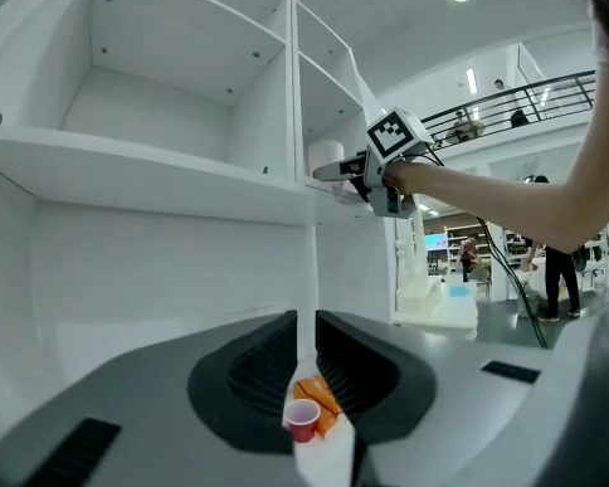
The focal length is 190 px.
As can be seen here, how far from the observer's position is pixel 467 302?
3.202 ft

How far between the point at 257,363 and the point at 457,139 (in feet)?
16.893

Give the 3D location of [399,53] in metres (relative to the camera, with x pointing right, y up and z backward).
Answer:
(2.240, 4.307, -2.812)

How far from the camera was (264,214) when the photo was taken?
396 millimetres

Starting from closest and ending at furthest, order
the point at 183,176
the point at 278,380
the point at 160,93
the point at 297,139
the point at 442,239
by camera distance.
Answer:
the point at 278,380 → the point at 183,176 → the point at 297,139 → the point at 160,93 → the point at 442,239

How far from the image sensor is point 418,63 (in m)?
2.748

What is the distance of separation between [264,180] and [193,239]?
0.833ft

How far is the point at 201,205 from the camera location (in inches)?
11.68

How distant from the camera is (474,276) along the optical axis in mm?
3508

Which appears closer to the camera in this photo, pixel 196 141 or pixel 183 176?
pixel 183 176

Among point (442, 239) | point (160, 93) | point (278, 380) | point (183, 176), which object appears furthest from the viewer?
point (442, 239)

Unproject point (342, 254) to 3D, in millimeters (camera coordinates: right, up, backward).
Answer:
(110, -34, -545)

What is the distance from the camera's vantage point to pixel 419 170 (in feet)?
0.818

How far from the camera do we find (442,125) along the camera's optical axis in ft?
10.818

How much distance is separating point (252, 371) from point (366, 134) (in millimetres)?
300

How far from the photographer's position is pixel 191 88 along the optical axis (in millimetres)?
335

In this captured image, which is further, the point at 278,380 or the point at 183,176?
the point at 183,176

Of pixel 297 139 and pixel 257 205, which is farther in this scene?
pixel 257 205

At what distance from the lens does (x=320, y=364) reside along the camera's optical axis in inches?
4.22

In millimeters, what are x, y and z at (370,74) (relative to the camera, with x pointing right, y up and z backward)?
(1686, 4173, -3506)

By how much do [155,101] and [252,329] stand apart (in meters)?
0.519

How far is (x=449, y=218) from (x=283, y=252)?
6.886 m

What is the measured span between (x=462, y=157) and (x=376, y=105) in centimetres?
283.5
